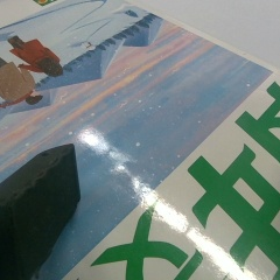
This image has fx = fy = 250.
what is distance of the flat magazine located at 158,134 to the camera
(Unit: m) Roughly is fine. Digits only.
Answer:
0.11
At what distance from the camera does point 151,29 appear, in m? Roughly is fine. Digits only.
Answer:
0.17
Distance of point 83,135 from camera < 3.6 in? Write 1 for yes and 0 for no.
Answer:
0
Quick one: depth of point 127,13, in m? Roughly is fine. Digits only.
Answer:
0.18
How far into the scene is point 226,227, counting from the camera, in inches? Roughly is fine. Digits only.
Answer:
3
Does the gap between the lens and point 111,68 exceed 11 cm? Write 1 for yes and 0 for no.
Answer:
1
